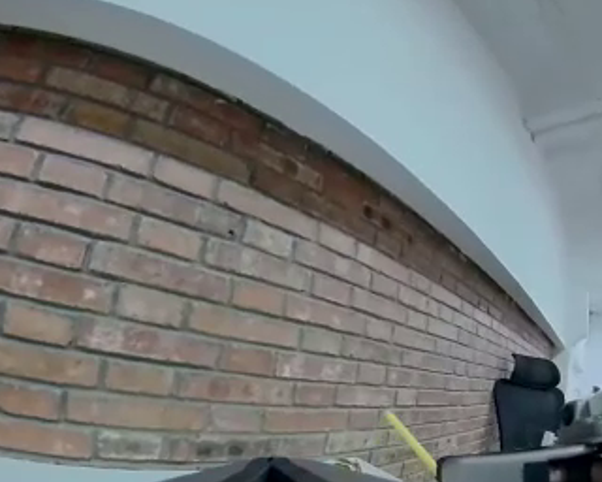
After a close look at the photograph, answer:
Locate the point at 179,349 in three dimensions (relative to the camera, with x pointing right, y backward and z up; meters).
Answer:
(-0.196, -0.407, -0.171)

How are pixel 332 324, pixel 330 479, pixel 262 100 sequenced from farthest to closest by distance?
pixel 332 324
pixel 262 100
pixel 330 479

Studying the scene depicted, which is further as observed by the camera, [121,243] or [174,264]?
[174,264]

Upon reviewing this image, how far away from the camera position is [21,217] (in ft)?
1.016

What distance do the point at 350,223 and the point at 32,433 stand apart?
751mm

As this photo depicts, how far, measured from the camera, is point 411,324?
781mm

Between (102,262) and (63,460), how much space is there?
0.319 meters

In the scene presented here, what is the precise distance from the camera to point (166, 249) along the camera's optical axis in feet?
1.419

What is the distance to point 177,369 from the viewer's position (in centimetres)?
39.6

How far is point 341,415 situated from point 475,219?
707 millimetres

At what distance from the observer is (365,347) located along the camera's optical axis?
65.5 centimetres

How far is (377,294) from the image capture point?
71.3 cm

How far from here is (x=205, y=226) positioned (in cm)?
48.3

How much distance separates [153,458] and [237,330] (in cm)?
26.8

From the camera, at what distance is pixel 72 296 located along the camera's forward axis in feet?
1.085

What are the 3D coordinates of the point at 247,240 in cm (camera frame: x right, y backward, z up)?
(-9.9, -52.4, 0.3)

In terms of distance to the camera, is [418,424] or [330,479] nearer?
[330,479]

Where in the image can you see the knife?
[411, 443]
